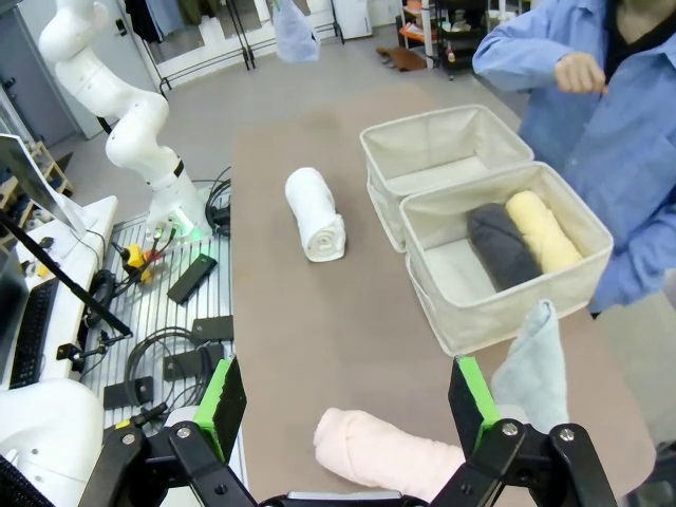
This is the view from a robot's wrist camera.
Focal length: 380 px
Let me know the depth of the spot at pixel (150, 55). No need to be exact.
Roughly 346 centimeters.
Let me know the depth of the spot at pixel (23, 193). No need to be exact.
Roughly 245 centimeters.
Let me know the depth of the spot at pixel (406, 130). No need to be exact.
Roughly 75 centimeters.
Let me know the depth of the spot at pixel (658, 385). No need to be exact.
Roughly 118 centimeters.
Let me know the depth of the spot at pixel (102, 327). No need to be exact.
Roughly 89 centimeters.
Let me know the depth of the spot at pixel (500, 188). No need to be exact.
Roughly 62 centimeters.
